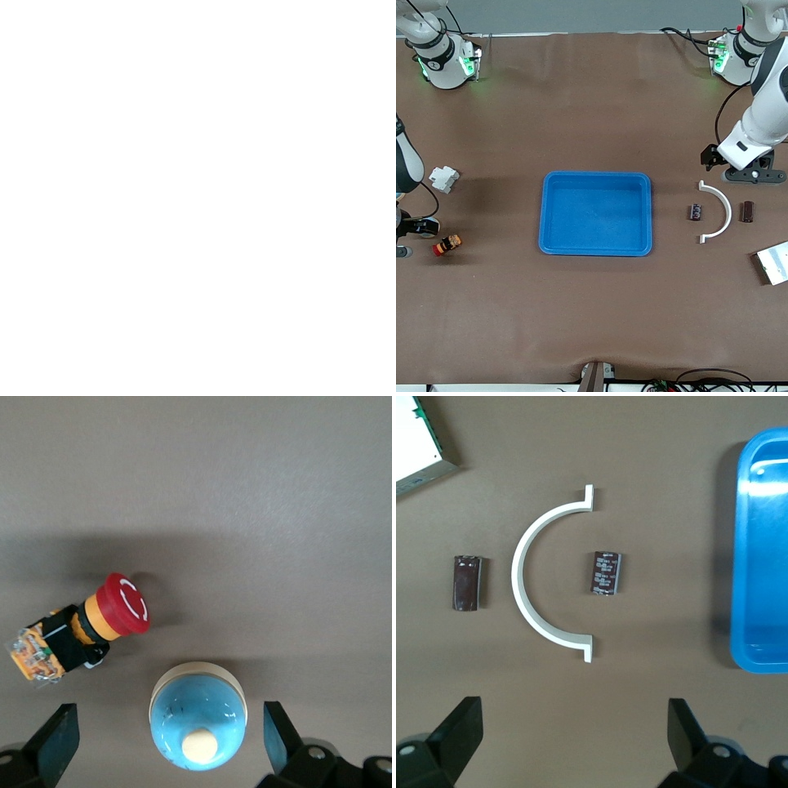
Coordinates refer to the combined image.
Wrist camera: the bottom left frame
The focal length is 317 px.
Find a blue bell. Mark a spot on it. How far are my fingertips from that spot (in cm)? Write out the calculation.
Where the fingertips would meet: at (170, 708), depth ≈ 16.4 cm
Blue bell: at (197, 718), depth ≈ 17.6 cm
Ahead = object depth - fingertip depth = 17.6 - 16.4 = 1.2 cm
Right of the fingertips ≈ 1.5 cm
Down from the fingertips ≈ 1.0 cm
Straight-line distance = √(ahead² + right² + down²) = √(1.2² + 1.5² + 1.0²) = 2.2 cm
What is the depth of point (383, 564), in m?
0.195
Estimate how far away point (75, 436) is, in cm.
18.6
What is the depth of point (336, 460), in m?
0.184
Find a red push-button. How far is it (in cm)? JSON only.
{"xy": [83, 633], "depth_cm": 18.1}
